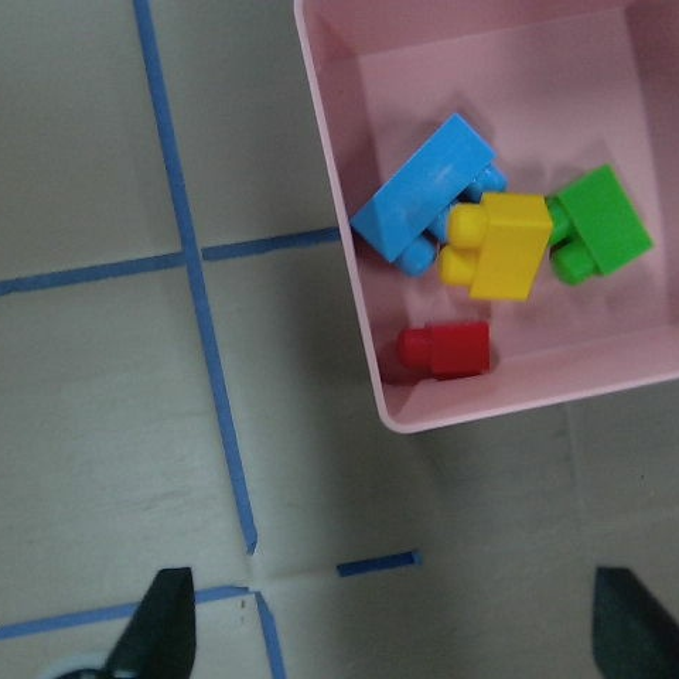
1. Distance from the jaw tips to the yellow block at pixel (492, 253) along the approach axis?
Something like 25.7 cm.
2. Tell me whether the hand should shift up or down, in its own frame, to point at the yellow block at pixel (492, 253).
Go up.
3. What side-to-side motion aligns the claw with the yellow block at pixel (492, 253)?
My estimate is 7.8 cm right.
